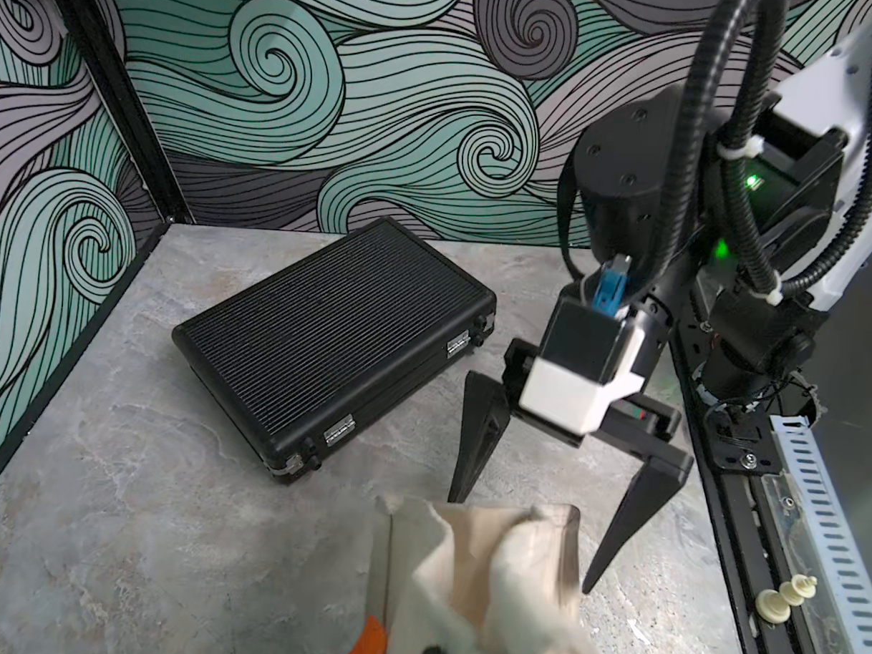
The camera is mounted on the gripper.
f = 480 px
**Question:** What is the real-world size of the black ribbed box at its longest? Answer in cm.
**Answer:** I'd say 29.3 centimetres.

